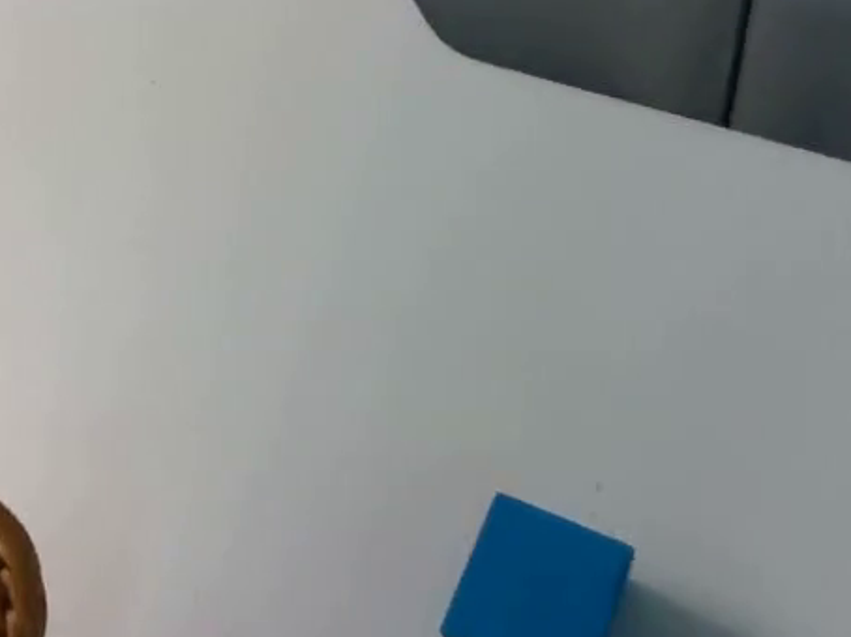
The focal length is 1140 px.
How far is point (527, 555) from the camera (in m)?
0.36
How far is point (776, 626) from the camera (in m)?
0.39
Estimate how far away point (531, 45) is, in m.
0.57
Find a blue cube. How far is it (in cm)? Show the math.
Position in the image: (537, 592)
Endpoints: (463, 568), (610, 628)
Size in pixels = sqrt((610 - 463)**2 + (628 - 568)**2) = 159 px
Real size ~ 4.9 cm
Distance = focal length * real size / size in pixels = 1140 * 4.9 / 159 = 35.1 cm
